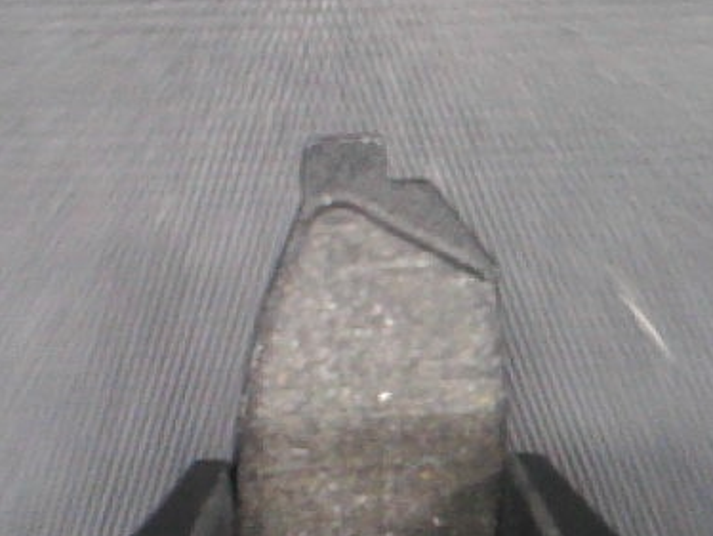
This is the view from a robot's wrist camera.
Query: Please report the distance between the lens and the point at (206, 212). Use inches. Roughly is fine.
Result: 6 inches
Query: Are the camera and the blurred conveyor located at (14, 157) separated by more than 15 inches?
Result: nope
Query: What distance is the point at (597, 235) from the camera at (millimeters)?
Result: 155 millimeters
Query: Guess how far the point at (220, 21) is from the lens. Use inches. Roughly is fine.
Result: 6 inches
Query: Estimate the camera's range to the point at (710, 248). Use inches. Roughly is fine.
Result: 6 inches
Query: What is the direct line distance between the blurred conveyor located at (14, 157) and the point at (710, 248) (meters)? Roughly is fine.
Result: 0.12 meters
